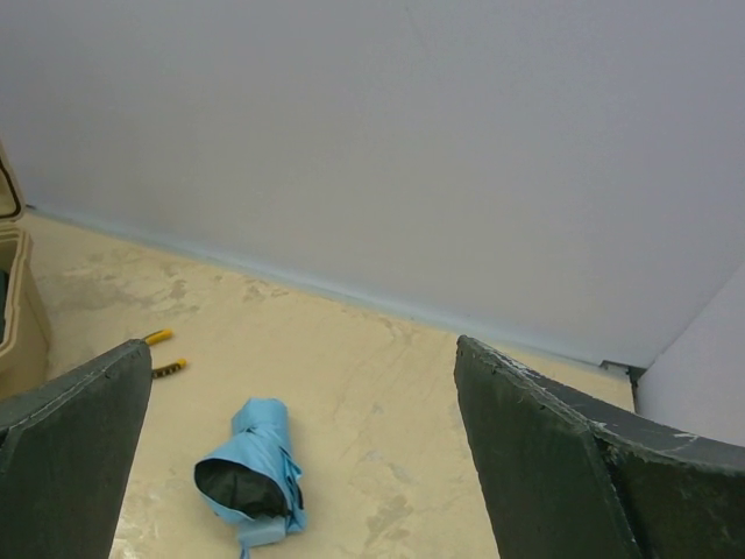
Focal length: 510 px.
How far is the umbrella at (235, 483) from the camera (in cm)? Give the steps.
True size ≈ 10.5 cm
Opposite edges: (205, 499), (291, 457)
Size in the image = √((291 - 205)² + (499 - 457)²) = 96 px
Depth = focal length · true size / size in the image = 510 · 10.5 / 96 = 55.8 cm
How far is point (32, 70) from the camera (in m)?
0.811
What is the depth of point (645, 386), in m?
0.733
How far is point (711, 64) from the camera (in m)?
0.496
